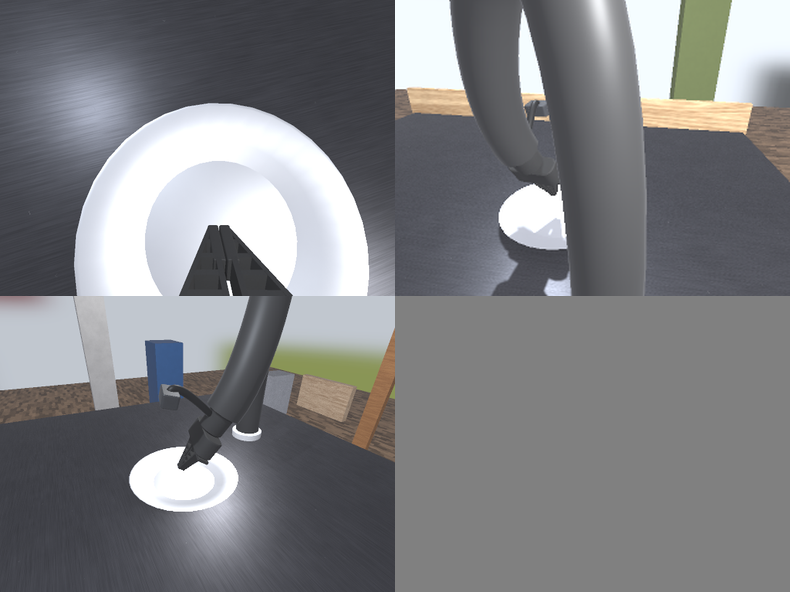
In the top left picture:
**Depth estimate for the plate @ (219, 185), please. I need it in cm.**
20.2 cm

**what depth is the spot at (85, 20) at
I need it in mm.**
218 mm

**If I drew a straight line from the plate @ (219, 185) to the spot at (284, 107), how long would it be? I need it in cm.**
11.2 cm

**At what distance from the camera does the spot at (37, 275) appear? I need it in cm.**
16.2 cm

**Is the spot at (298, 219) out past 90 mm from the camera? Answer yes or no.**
yes

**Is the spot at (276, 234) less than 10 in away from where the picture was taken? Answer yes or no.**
yes

